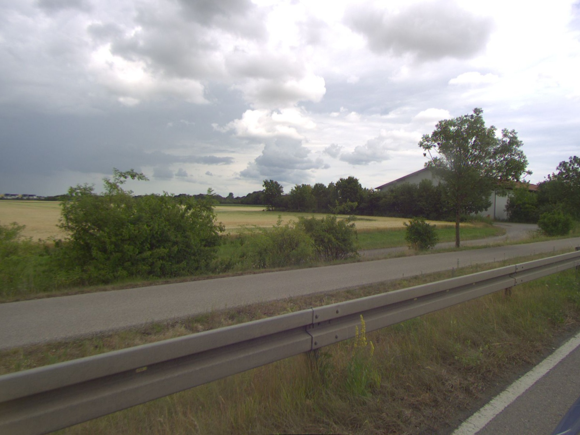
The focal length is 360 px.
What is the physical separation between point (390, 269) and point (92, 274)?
7.17m

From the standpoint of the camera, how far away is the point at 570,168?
40.1 m

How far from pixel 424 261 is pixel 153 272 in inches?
317

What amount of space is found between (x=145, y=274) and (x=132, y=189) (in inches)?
89.3

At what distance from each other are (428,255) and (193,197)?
8557 mm

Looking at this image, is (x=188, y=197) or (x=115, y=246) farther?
(x=188, y=197)

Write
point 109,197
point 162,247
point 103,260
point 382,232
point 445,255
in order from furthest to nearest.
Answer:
point 382,232, point 445,255, point 162,247, point 109,197, point 103,260

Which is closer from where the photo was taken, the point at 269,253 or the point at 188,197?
the point at 188,197

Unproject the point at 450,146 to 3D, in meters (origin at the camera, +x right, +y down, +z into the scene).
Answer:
(7.65, -3.25, 16.79)

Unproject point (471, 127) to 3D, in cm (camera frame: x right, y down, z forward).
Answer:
(860, -410, 1655)

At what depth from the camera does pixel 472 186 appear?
16485mm

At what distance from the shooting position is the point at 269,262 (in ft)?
36.1

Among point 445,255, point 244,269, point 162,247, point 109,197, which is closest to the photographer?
point 109,197

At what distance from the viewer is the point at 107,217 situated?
8282mm

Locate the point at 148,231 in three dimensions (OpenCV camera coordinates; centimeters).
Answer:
(-332, 31, 869)

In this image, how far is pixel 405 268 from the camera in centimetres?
1006

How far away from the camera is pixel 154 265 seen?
8584 millimetres

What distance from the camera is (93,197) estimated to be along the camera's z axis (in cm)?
874

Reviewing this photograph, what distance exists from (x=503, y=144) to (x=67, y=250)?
702 inches

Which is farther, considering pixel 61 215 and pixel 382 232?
pixel 382 232

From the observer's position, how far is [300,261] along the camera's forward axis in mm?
11856

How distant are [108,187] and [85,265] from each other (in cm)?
177

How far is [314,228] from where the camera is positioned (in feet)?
41.2
